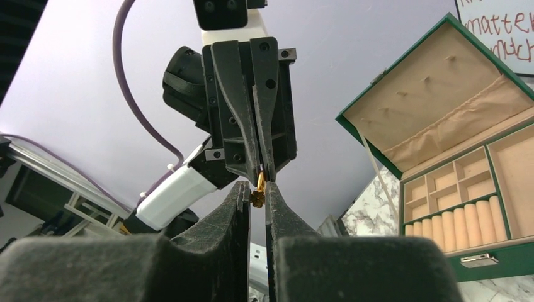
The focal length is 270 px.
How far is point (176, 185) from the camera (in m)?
0.404
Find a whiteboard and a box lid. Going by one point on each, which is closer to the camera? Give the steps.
Whiteboard: pixel (497, 20), depth ≈ 45.0 cm
Box lid: pixel (449, 91), depth ≈ 40.2 cm
Depths: 40.2 < 45.0
Closer: box lid
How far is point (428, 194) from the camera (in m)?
0.435
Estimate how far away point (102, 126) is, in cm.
71.4
